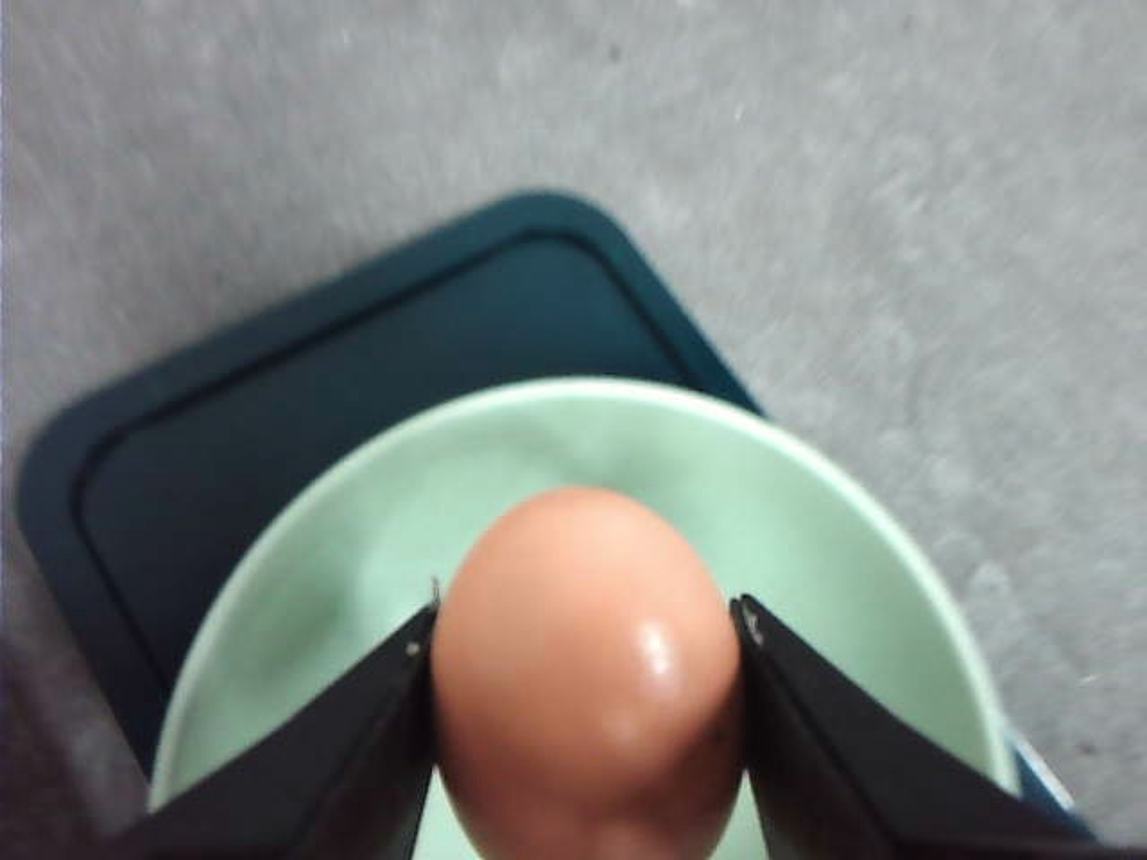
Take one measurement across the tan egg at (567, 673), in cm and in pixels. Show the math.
Real span ≈ 3.8 cm
Edge pixels: (432, 673), (737, 673)
Span in pixels = 737 - 432 = 305 px
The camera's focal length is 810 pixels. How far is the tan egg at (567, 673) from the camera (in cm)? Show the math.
Depth = focal length * real span / span in pixels = 810 * 3.8 / 305 = 10.1 cm
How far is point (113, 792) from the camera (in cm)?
17.2
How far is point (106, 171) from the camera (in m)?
0.225
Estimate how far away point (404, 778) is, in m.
0.099
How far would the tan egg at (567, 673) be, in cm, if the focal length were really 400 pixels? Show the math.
Depth = focal length * real span / span in pixels = 400 * 3.8 / 305 = 5.0 cm
